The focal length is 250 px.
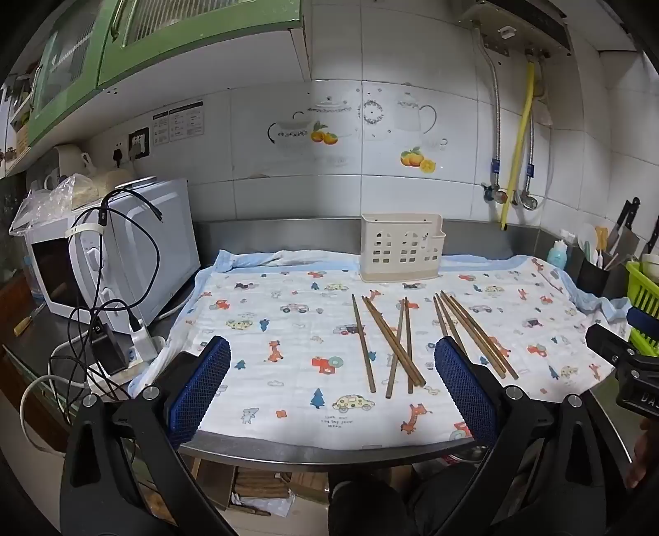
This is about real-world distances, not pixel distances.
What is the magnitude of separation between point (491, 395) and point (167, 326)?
51.6 centimetres

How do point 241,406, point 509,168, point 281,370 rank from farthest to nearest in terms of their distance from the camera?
point 509,168, point 281,370, point 241,406

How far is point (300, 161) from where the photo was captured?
0.59 metres

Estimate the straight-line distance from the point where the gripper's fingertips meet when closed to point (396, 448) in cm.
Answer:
20.7

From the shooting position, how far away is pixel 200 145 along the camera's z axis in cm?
55.0

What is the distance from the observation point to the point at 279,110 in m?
0.53

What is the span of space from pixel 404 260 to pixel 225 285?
41.0 cm

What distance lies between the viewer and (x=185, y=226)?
0.53 meters

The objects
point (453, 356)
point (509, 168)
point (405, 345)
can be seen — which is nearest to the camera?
point (453, 356)

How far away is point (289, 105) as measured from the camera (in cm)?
52.5

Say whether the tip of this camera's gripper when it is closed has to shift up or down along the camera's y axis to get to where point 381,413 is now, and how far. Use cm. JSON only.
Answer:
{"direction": "down", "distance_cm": 14.5}

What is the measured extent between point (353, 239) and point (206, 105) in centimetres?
53.7

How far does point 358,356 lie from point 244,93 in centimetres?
64.0

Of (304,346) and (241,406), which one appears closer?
(241,406)

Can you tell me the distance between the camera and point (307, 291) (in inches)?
20.96

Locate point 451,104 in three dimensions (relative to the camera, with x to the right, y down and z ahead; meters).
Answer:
(0.316, -0.432, 0.522)

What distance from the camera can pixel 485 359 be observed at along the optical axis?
335mm

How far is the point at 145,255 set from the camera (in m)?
0.38

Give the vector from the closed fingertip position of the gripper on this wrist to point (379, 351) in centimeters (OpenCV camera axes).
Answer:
(7.2, 9.6, 24.3)

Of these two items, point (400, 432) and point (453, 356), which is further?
point (400, 432)

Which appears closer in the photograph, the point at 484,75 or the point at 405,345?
the point at 405,345

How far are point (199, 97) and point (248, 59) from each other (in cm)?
27.5

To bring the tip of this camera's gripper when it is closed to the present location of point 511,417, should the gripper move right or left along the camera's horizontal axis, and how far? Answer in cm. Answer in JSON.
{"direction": "right", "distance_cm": 5.3}

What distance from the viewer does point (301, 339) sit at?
0.40m

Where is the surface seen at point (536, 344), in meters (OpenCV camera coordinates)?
(0.378, 0.145, 0.340)

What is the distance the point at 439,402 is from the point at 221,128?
2.382ft

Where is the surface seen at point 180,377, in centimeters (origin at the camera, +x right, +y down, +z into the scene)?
(-5.2, 3.8, 7.0)
